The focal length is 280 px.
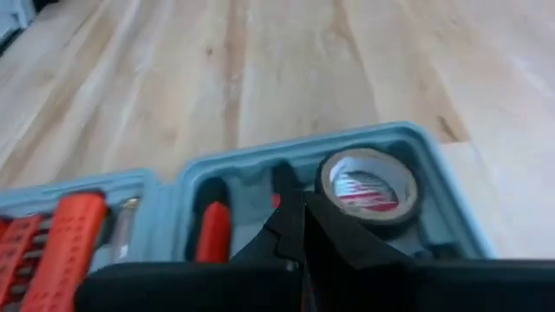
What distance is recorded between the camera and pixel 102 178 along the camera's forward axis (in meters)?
0.162

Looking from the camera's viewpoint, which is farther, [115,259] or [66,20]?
[66,20]

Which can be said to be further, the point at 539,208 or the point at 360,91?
the point at 360,91

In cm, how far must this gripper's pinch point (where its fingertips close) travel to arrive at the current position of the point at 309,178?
3.1

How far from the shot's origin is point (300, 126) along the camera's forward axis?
0.569 feet

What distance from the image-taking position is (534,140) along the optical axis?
0.143m

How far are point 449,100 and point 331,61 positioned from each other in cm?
8.1

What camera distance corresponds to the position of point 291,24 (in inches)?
9.38

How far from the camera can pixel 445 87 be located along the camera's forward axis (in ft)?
0.565

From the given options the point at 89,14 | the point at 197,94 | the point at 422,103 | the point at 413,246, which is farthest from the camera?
the point at 89,14

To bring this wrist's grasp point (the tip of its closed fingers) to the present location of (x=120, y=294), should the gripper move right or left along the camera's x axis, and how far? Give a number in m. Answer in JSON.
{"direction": "left", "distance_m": 0.031}

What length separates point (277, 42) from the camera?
0.228 metres

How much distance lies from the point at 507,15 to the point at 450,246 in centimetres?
18.9

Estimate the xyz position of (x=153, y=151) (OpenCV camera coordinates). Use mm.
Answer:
(-80, -3, 182)

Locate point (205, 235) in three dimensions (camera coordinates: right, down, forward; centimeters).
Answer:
(-3.1, 3.4, 12.0)

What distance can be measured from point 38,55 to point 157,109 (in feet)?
0.612

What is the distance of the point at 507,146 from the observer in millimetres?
143

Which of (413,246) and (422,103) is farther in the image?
(422,103)

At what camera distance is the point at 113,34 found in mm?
282

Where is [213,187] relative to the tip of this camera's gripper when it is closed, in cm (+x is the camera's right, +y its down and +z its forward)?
(-4.3, -0.3, 3.2)

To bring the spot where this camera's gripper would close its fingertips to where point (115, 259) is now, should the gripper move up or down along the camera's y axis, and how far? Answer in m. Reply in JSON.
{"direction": "down", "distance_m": 0.029}

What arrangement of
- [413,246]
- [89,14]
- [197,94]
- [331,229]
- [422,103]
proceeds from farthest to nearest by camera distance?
[89,14] > [197,94] > [422,103] > [413,246] > [331,229]

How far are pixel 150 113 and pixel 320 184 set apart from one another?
0.473ft

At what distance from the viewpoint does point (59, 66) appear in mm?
264

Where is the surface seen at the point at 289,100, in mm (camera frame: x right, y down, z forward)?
(8, -37, 188)

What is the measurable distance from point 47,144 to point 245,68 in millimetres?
155

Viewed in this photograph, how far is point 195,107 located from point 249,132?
4.9cm
